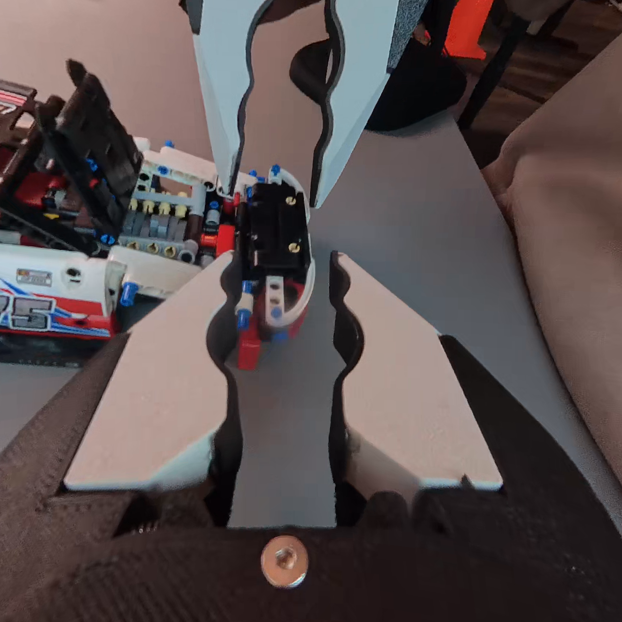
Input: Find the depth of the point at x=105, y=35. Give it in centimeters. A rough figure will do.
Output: 32 cm.
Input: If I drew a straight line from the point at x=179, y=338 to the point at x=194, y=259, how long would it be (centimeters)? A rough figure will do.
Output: 10 cm.
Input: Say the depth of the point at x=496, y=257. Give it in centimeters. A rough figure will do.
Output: 28 cm.
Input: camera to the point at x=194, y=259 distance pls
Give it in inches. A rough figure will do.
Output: 7 in.
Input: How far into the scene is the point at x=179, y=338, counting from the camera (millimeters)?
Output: 91 mm.
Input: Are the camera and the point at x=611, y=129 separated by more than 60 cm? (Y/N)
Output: N.
